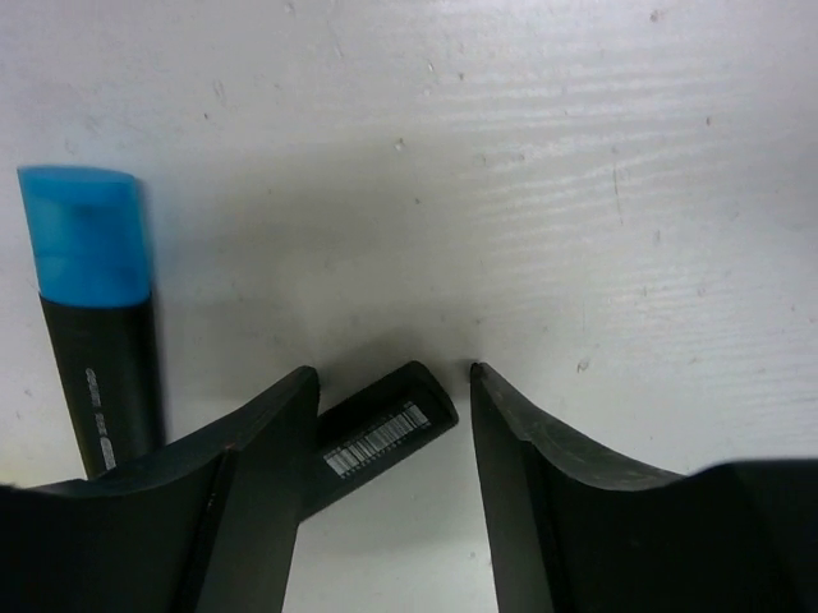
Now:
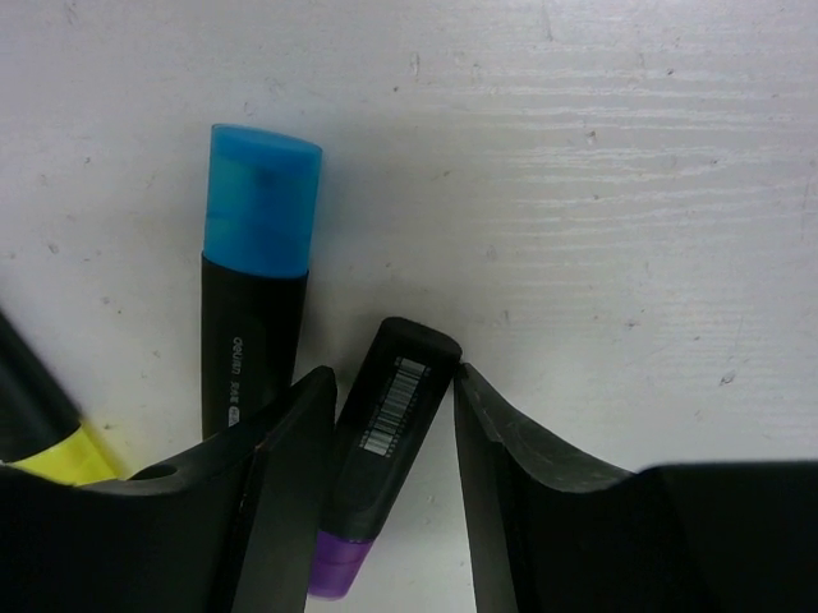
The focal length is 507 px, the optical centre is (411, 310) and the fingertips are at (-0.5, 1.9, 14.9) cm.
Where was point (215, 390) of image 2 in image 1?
[83, 423]
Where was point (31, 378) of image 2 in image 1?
out of view
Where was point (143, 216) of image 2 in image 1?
out of view
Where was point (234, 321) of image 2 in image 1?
[83, 354]
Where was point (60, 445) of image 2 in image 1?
out of view
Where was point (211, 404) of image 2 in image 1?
[84, 437]
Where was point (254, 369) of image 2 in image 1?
[115, 399]
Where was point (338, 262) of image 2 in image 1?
[184, 285]
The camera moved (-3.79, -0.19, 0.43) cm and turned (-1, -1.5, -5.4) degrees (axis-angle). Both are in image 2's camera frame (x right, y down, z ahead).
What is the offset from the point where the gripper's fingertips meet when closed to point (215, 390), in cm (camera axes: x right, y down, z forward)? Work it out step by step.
In image 1: (83, 423)
Lens distortion: small
With the camera's turn undone = (83, 423) rotated by (1, 1.5, 5.4) degrees = (94, 382)
Disparity in x = 94 − 215 = -121 px
Pixels from centre = 94 − 411 = -317 px
Depth = (focal length × move right − pixels from centre × move ahead) / disparity = (507 × (-3.79) − (-317) × 0.43) / (-121) = (-1921.53 − (-136.31)) / (-121) = -1785.22 / (-121) = 14.8 cm
Right of the camera = (x − centre x) × depth / focal length = (215 − 411) × 14.8 / 507 = -5.7 cm
Down from the camera = (y − centre y) × depth / focal length = (390 − 310) × 14.8 / 507 = 2.3 cm
From the fingertips = (right, down, depth) − fingertips = (-5.7, 2.3, 14.8) − (-0.5, 1.9, 14.9) = (-5.2, 0.4, -0.1) cm
Is that point where the fingertips would close? no
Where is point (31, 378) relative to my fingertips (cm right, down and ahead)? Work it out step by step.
In image 1: out of view, so can't triangulate
Depth ≈ 15.1 cm
Right of the camera ≈ -11.5 cm
Down from the camera ≈ 2.1 cm
From the fingertips = (right, down, depth) − fingertips = (-11.5, 2.1, 15.1) − (-0.5, 1.9, 14.9) = (-11.0, 0.2, 0.2) cm
Is that point where the fingertips would close? no
